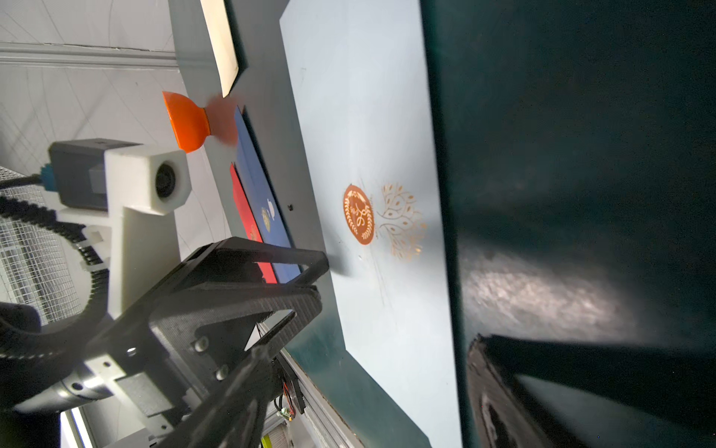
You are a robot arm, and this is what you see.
What left-right shift would put the TCP in line with the round orange seal? In centimetres, please.
Answer: About 0.5 cm left, I think.
In the gripper frame, where vertically is the round orange seal compared with the gripper's line of pointing? In centimetres, please.
Answer: Should be 3.5 cm up.
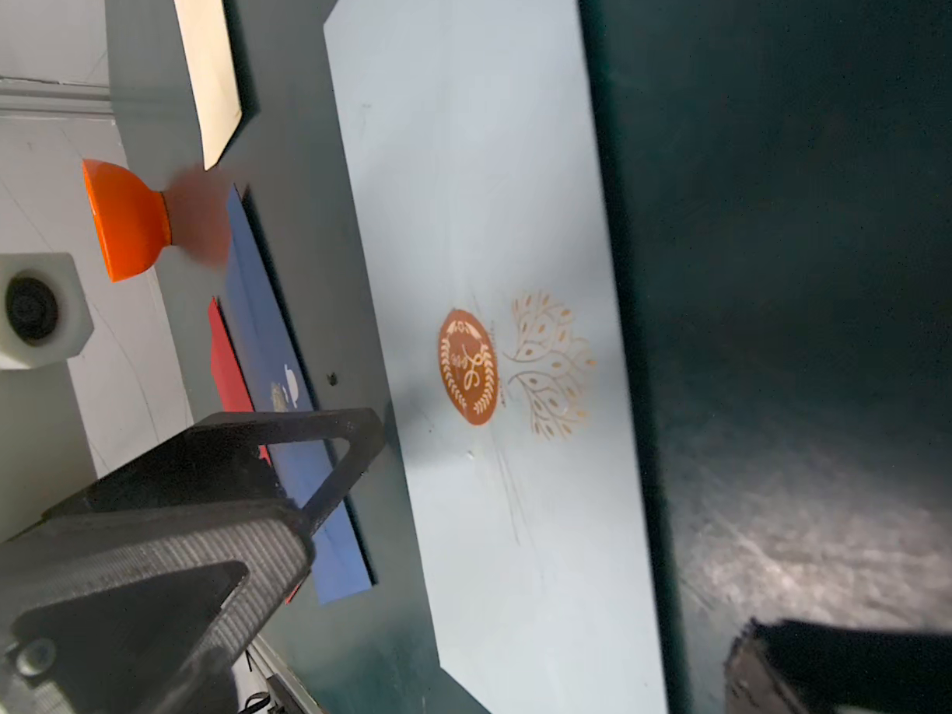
What left-right shift would put the TCP in line with the round orange seal? In centimetres, please.
Answer: About 0.2 cm left, I think.
In the gripper frame, where vertically is the round orange seal compared with the gripper's line of pointing? In centimetres, please.
Answer: Should be 2.9 cm up.
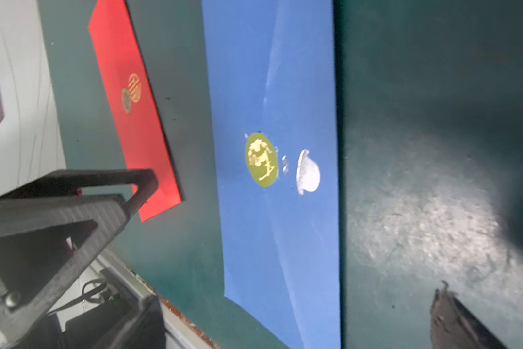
What left-right shift would put the TCP in line with the red envelope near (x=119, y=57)? In centimetres, please.
Answer: About 17.4 cm left, I think.
In the gripper frame, where vertically is the red envelope compared with the gripper's line of pointing? In centimetres, please.
Answer: Should be 0.3 cm up.
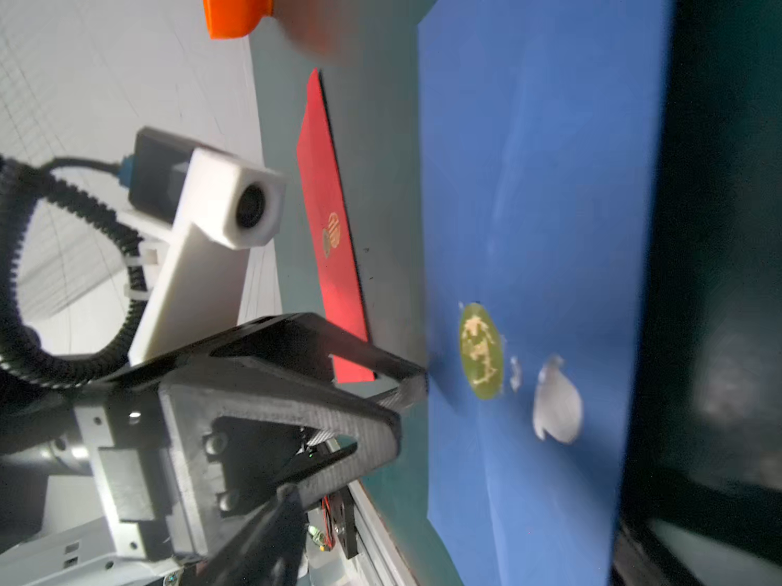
What left-right shift would put the TCP in line with the green seal near (x=479, y=333)? In centimetres, please.
Answer: About 1.6 cm right, I think.
In the gripper frame, where vertically is the green seal near (x=479, y=333) compared with the gripper's line of pointing? In centimetres, please.
Answer: Should be 2.1 cm up.
